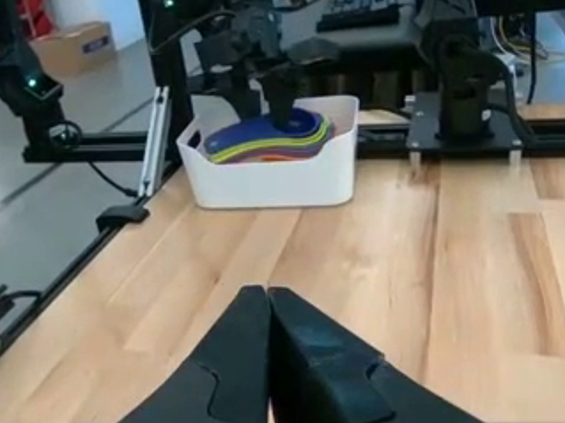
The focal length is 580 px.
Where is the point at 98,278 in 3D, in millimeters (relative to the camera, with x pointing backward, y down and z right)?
(-548, 66, -181)

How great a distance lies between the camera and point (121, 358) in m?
0.442

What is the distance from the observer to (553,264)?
501mm

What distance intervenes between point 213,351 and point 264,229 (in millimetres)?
530

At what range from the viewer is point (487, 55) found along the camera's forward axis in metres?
0.662

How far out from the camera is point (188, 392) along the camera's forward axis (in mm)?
65

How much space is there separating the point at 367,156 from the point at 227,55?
226 millimetres

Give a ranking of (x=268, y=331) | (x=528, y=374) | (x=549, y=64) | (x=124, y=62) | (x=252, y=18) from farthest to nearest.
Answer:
(x=124, y=62), (x=549, y=64), (x=252, y=18), (x=528, y=374), (x=268, y=331)

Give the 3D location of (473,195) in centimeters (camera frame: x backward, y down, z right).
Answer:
(-62.1, -1.7, 19.5)

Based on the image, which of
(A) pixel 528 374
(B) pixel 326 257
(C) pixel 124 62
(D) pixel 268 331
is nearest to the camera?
(D) pixel 268 331

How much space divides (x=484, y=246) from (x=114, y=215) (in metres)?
0.392

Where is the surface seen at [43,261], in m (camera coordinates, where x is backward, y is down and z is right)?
(-2.196, 0.197, -0.952)

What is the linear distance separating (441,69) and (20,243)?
84.68 inches

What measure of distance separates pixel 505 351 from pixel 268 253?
228 mm

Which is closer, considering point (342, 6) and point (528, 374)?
point (528, 374)

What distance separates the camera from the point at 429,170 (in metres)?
0.685

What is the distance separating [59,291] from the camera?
0.535 metres

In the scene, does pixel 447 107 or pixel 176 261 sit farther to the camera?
pixel 447 107

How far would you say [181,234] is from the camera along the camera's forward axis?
0.612 metres

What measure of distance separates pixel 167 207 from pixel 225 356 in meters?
0.614

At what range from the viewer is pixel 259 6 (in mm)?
631

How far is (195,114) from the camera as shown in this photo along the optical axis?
772 millimetres

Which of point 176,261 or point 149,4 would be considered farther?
point 149,4
